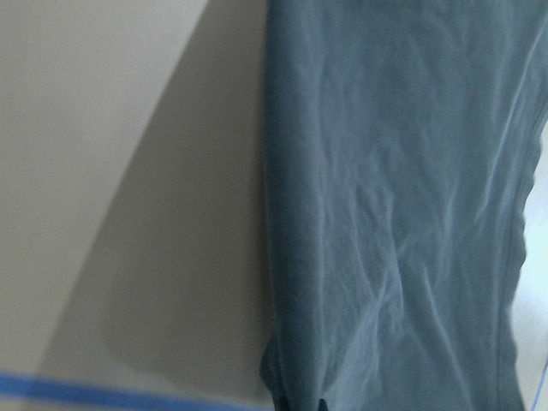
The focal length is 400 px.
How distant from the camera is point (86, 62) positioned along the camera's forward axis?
0.539 ft

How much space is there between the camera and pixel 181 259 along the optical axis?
0.655ft

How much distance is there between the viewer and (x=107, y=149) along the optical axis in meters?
0.174

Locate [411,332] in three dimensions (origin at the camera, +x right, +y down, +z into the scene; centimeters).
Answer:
(10.5, 9.6, 30.6)

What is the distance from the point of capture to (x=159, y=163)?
0.188 meters

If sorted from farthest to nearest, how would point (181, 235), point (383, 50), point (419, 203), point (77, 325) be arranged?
point (419, 203) → point (383, 50) → point (181, 235) → point (77, 325)

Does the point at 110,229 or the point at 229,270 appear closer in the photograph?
the point at 110,229

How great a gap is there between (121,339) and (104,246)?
1.83 inches

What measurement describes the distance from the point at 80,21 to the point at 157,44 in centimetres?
3.2

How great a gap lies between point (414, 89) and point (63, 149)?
0.783ft

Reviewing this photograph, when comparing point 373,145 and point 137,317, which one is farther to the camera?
point 373,145

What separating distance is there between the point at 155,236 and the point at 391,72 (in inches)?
7.79

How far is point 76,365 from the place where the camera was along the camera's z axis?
0.178 meters

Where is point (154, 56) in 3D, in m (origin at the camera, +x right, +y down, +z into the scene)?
(-0.054, -0.069, 0.180)

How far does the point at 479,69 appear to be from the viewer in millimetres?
345

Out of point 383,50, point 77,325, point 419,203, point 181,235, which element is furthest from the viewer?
point 419,203

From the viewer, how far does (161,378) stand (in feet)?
0.664

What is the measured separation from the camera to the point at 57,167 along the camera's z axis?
0.164m

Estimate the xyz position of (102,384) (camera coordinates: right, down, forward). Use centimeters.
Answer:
(-8.1, 8.3, 18.6)

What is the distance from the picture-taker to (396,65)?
0.924 feet

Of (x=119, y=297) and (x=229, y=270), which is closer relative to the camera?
(x=119, y=297)

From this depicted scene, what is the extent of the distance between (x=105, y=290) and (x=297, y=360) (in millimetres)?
94

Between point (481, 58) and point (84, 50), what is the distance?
322 mm
